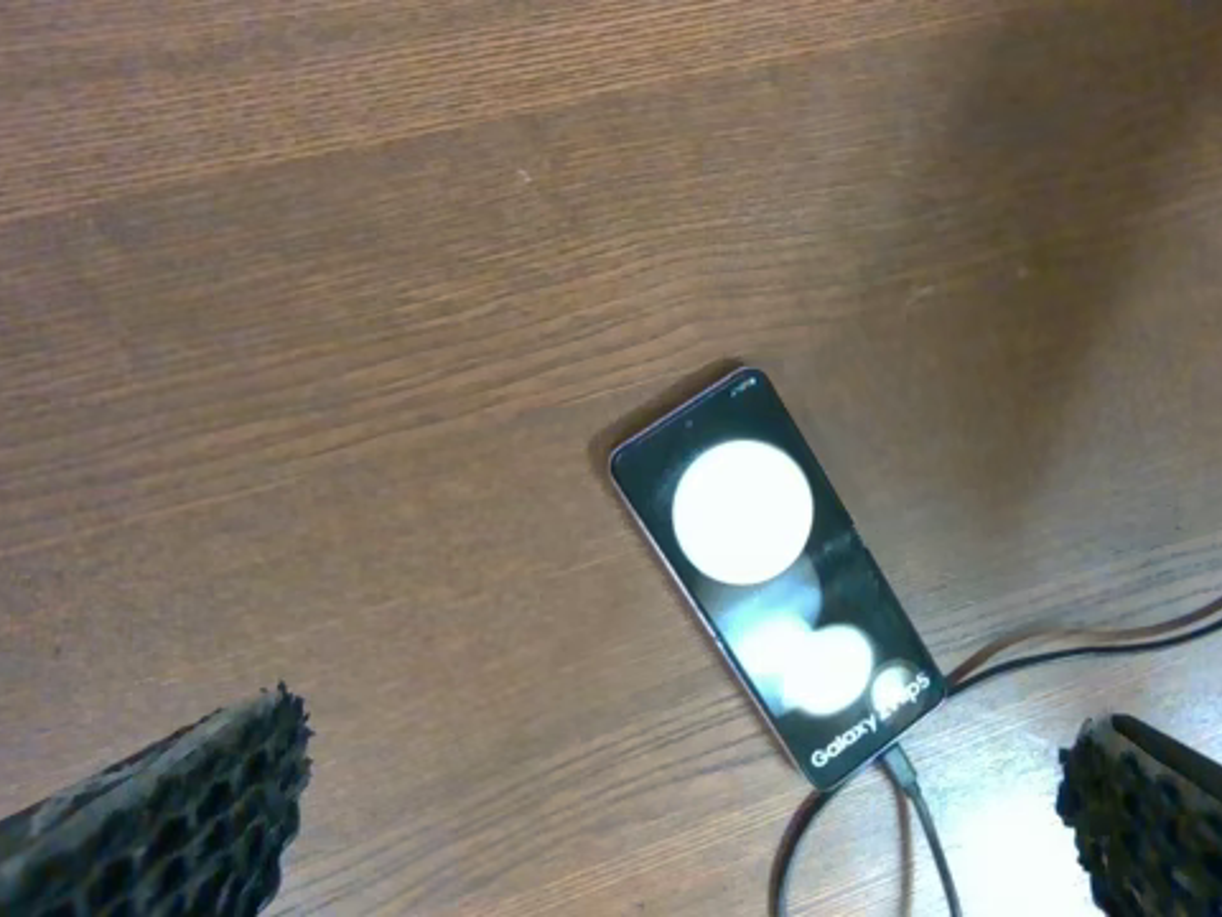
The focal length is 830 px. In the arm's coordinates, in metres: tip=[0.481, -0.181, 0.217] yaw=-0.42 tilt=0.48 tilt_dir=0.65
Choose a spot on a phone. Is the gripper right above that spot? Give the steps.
Phone: pixel (721, 482)
Going straight down, the gripper lands at: (559, 528)
Gap right in the picture ≈ 0.060 m
Gap up in the picture ≈ 0.017 m
Picture right, in the arm's axes = (cos(yaw), sin(yaw)) = (cos(-0.42), sin(-0.42)) = (0.913, -0.408)
Picture up, in the arm's axes = (-sin(yaw), cos(yaw)) = (0.408, 0.913)
Move = gap right × picture right + gap up × picture up = 0.060 × (0.913, -0.408) + 0.017 × (0.408, 0.913) = (0.062, -0.009) m
New position = tip + move = (0.481, -0.181) + (0.062, -0.009) = (0.543, -0.190) m
Distance to move = √(0.062² + (-0.009)²) = 0.063 m
Lined up (within 0.02 m)? 0.063 ≥ 0.02, so no
